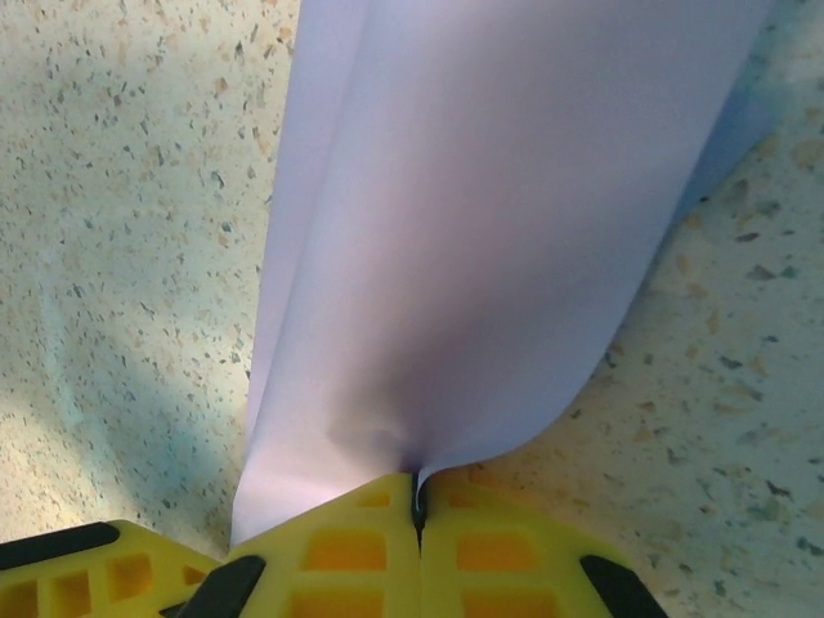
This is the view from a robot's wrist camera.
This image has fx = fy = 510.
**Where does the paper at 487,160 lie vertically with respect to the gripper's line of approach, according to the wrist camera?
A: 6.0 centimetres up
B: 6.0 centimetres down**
A: 6.0 centimetres up

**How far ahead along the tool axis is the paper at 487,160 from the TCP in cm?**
0.6 centimetres

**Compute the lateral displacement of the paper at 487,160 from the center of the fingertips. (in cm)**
0.9 centimetres to the right

